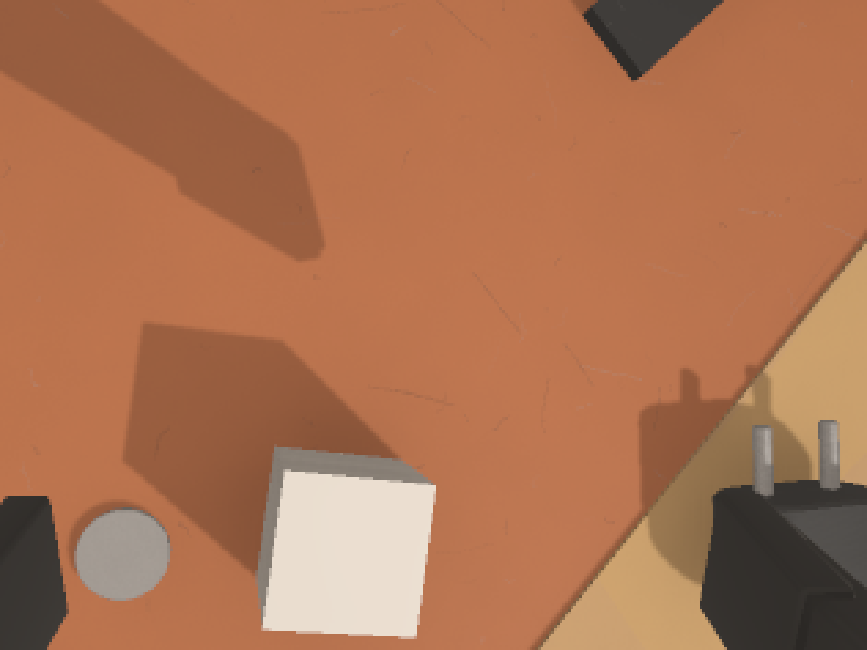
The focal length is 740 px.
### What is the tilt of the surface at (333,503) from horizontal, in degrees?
0°

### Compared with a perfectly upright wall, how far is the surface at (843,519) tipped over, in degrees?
88°

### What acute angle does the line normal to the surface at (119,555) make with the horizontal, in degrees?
90°

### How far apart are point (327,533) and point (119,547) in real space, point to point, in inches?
2.0 inches

